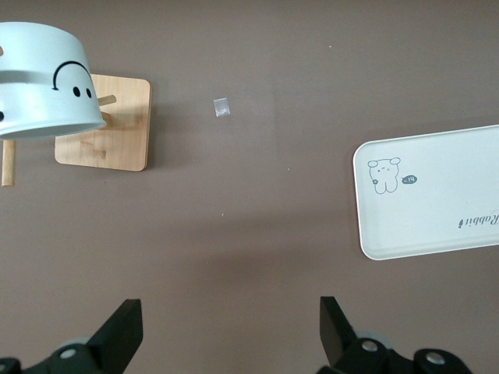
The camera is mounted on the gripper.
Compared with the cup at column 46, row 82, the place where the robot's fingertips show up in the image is lower.
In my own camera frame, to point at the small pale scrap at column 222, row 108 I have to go up.
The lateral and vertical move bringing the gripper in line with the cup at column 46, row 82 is 6 in left and 6 in up.
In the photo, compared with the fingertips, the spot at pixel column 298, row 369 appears lower.
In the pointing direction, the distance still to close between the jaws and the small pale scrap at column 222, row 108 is 15 in.
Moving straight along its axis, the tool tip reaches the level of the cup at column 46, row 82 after 4 in.
